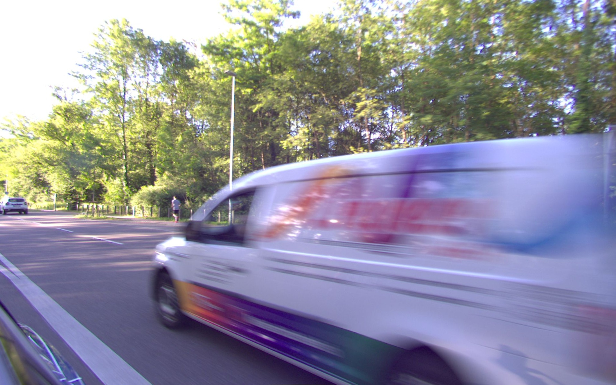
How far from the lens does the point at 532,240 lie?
4.74 ft

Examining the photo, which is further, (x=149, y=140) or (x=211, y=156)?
(x=149, y=140)

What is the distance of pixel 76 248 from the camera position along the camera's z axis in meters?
10.00

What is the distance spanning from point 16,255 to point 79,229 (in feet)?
26.5

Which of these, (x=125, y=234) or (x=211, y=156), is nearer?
(x=125, y=234)

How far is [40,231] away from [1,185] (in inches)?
3309

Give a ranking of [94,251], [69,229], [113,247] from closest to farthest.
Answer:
[94,251] < [113,247] < [69,229]

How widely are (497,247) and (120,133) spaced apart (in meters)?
38.4

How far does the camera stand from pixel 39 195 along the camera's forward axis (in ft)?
204

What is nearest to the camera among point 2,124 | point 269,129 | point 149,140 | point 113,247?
point 113,247

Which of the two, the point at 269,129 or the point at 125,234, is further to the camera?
the point at 269,129

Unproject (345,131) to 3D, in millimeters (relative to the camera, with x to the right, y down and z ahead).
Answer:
(3709, -5167, 28491)

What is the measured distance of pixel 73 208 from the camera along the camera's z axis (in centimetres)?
4040

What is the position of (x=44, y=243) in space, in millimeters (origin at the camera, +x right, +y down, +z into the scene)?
(-8943, 1759, 11080)

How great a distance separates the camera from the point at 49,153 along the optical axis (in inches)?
1440

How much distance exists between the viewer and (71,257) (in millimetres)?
8344

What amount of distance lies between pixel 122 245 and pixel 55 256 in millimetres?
2189

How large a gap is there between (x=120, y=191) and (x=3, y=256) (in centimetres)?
2796

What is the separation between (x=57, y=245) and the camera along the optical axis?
10.6 m

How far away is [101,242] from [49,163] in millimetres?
35236

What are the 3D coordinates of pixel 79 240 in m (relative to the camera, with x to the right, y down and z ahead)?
(-8.23, 1.75, 11.79)

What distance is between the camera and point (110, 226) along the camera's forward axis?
1740cm

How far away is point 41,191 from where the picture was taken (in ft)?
187
